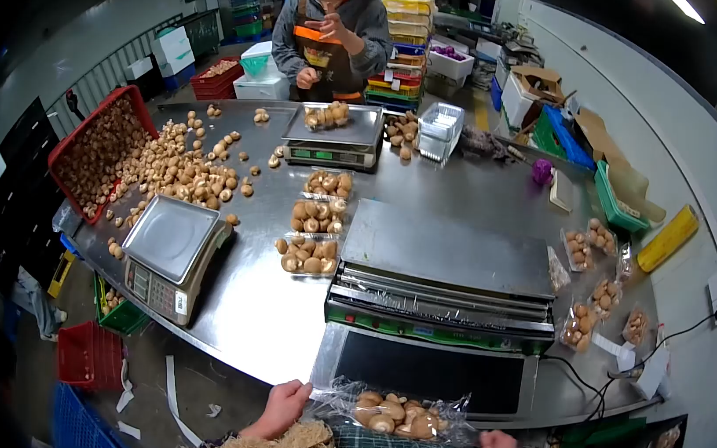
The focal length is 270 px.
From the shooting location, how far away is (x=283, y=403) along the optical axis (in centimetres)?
35.1

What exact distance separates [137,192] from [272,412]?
1.11 metres

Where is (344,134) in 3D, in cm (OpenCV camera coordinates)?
(-5.0, -30.7, 89.3)

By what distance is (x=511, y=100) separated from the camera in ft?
6.06

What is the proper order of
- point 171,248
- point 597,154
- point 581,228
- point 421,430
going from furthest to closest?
point 597,154 → point 581,228 → point 171,248 → point 421,430

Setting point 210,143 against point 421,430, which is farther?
point 210,143

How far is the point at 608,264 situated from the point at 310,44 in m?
1.44

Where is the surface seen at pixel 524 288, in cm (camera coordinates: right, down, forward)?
(36.1, 14.2, 49.8)

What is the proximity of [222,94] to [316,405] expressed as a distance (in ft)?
8.87

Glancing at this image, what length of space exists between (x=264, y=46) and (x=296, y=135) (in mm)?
1783

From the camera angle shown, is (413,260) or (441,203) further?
(441,203)

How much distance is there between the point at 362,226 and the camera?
1.966 ft

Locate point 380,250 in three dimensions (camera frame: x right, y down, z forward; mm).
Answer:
(46, 55, 562)

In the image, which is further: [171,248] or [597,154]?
[597,154]

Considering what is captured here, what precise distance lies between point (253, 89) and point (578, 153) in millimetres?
2508

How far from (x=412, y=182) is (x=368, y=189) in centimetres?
15.2

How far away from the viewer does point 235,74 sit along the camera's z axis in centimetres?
213.3

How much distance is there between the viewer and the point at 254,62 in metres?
1.90

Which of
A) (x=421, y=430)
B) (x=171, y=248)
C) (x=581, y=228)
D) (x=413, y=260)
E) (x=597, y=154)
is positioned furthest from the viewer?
(x=597, y=154)

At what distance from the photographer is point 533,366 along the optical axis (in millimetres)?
442

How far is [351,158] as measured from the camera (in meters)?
0.89

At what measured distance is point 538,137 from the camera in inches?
51.54

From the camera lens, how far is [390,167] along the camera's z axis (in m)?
0.95
